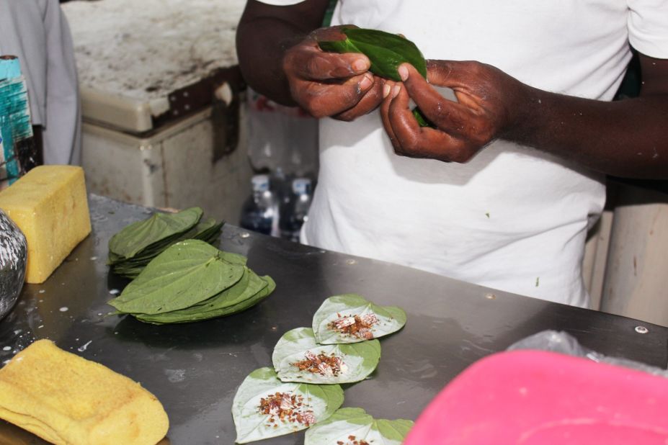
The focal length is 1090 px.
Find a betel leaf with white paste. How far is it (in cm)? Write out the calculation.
Position in the image: (279, 406)
Endpoints: (232, 412), (341, 397)
Size in pixels = √((341 − 232)² + (412 − 397)²) = 110 px
Actual size ≈ 10.5 cm
Depth = focal length × actual size / size in pixels = 1090 × 10.5 / 110 = 104.0 cm
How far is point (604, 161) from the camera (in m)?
1.230
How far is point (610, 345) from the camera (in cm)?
112.0
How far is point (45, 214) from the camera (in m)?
1.220
